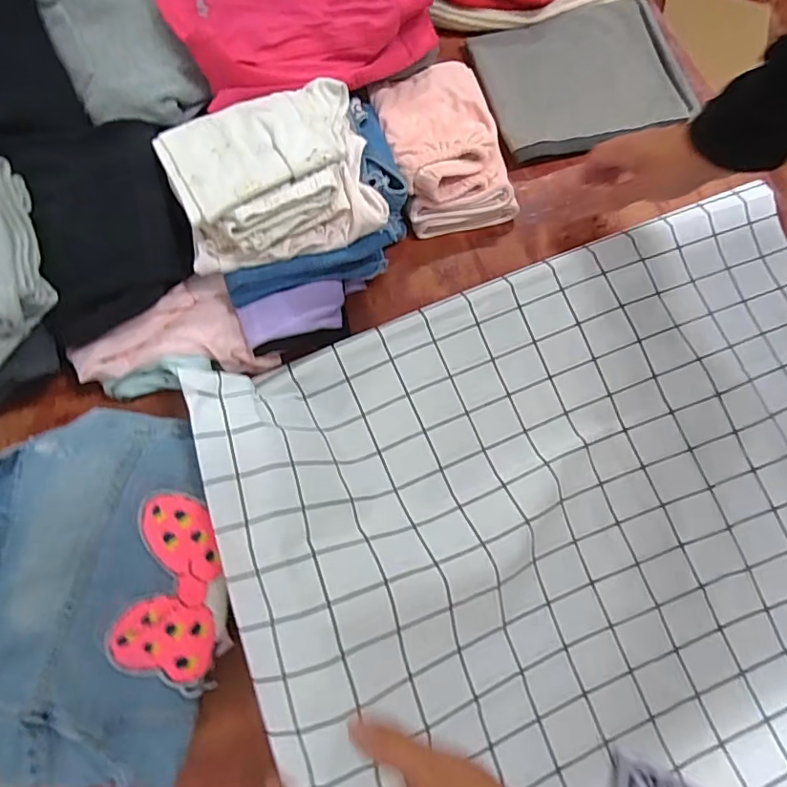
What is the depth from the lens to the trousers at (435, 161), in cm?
57.2
